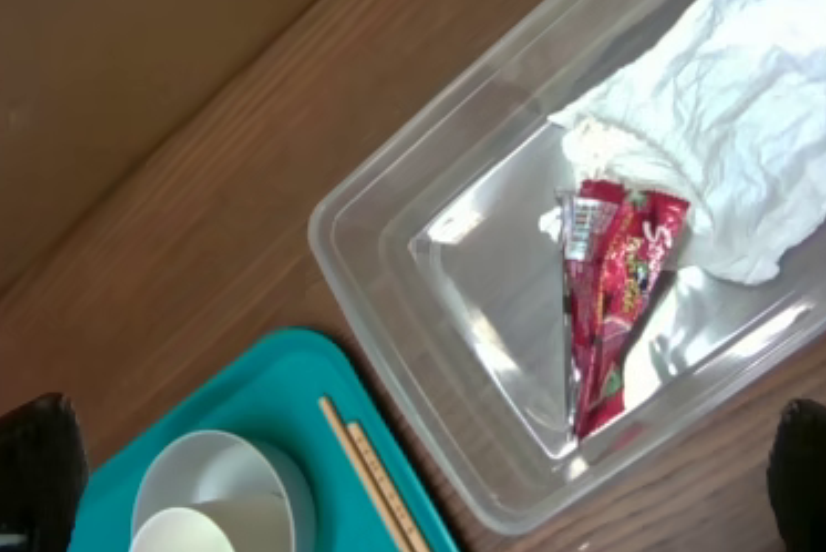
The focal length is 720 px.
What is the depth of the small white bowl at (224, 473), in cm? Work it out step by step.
Physical size ≈ 11.5 cm
Edge pixels: (145, 474), (315, 527)
Size in pixels = √((315 - 145)² + (527 - 474)²) = 178 px
Distance from the camera = focal length × physical size / size in pixels = 720 × 11.5 / 178 = 46.5 cm
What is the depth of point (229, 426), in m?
0.493
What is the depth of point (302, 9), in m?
0.536
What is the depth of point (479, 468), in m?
0.354
